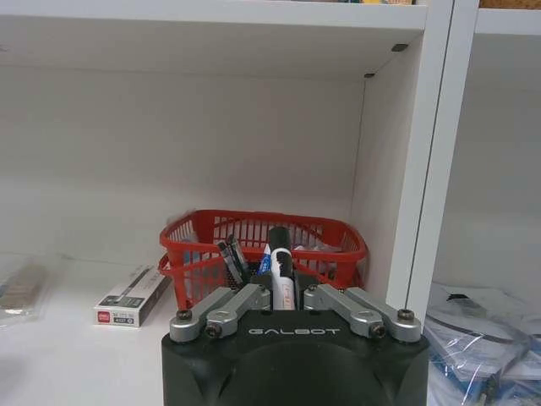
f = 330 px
Determine whether pixel [68, 91] is positioned at a distance of less than 33 centimeters from the camera. Answer: no
Checking: how far is pixel [103, 127] from my camera right now? Use centimeters. Answer: 54.2
In three-dimensional space, how far apart are the red basket located at [337, 244] and pixel [68, 91]? Use centimeters. Answer: 49.6
Estimate the camera's range to the red basket located at [337, 244]. Use centimeters. Answer: 50.8
